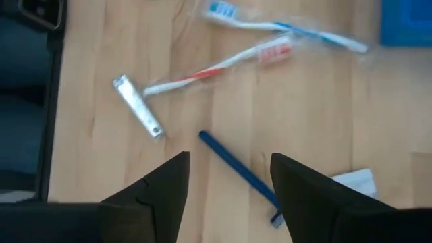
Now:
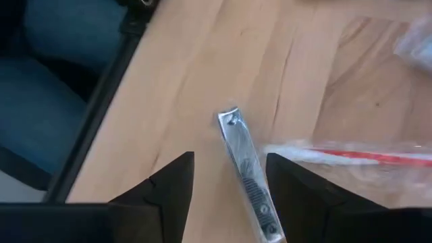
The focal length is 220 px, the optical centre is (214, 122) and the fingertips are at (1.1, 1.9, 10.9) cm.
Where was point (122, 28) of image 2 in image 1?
[48, 47]
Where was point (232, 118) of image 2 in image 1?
[120, 81]
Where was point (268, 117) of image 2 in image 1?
[144, 72]
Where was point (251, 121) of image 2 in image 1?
[136, 77]
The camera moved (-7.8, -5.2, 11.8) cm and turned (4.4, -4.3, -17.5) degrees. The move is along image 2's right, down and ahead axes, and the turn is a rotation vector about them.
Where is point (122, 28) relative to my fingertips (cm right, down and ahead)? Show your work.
Same point in image 1: (48, 47)
Lens distortion: small, but the parallax is too slight for a reliable depth
Depth ≈ 18.1 cm
Right of the camera ≈ -7.6 cm
Down from the camera ≈ -7.9 cm
From the fingertips = (right, down, depth) - fingertips = (-7.6, -7.9, 18.1) - (1.1, 1.9, 10.9) = (-8.7, -9.8, 7.2) cm
Between the fingers? no
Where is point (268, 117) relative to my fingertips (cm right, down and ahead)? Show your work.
Same point in image 1: (144, 72)
Lens distortion: small
Without the rotation = (144, 72) rotated by (-4.4, 4.3, 17.5) degrees = (178, 74)
Shift in x = 178 - 268 = -90 px
Pixels from centre = 178 - 214 = -36 px
Depth = (focal length × move right - pixels from centre × move ahead) / shift = (220 × (-7.8) - (-36) × 11.8) / (-90) = (-1716 - (-424.8)) / (-90) = -1291.2 / (-90) = 14.3 cm
Right of the camera = (x - centre x) × depth / focal length = (268 - 214) × 14.3 / 220 = 3.5 cm
Down from the camera = (y - centre y) × depth / focal length = (117 - 122) × 14.3 / 220 = -0.3 cm
From the fingertips = (right, down, depth) - fingertips = (3.5, -0.3, 14.3) - (1.1, 1.9, 10.9) = (2.4, -2.2, 3.4) cm
Between the fingers? no
